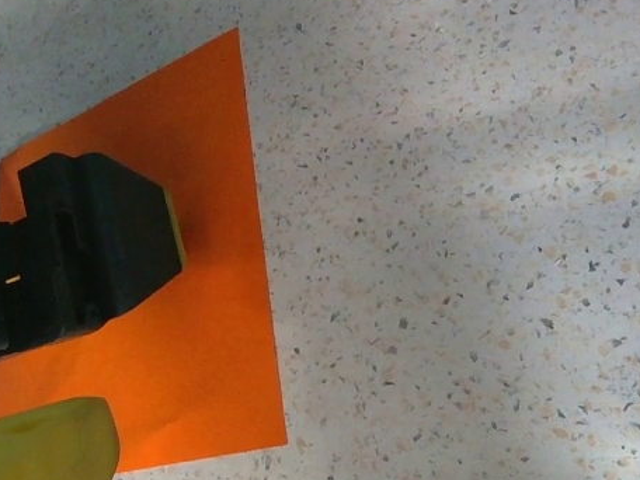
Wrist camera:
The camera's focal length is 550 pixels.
Operator: Give the depth of the creased orange paper sheet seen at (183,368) relative to the camera. Answer in a sentence.
Robot: Measured from the camera, the creased orange paper sheet is 239 mm away.
Operator: How far left or right should I steer the arm to line up with the creased orange paper sheet? Answer in a sentence.
Robot: Laterally, the creased orange paper sheet lies away from the gripper tips by 87 mm left.
